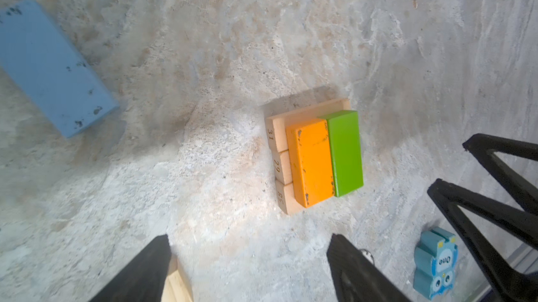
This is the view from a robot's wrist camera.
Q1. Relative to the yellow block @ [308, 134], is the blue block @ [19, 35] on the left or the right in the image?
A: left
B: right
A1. A

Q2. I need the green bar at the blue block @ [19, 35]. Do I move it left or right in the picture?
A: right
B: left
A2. B

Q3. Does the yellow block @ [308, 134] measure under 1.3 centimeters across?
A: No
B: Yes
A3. A

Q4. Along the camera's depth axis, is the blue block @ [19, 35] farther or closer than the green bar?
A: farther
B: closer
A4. B

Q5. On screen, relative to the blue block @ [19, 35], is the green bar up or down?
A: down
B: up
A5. A

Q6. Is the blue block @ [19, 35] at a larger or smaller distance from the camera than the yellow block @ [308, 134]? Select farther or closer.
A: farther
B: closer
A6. B

